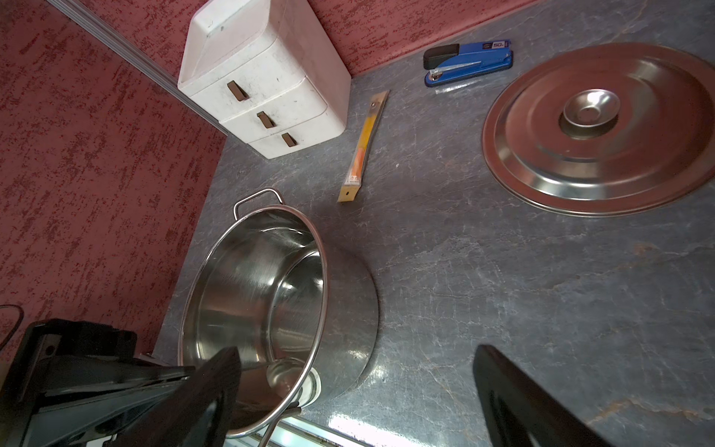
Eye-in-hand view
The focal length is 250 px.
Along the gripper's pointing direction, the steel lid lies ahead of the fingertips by 28.3 cm.
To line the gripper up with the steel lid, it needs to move 32.4 cm right.
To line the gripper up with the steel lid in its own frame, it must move 3.3 cm up.
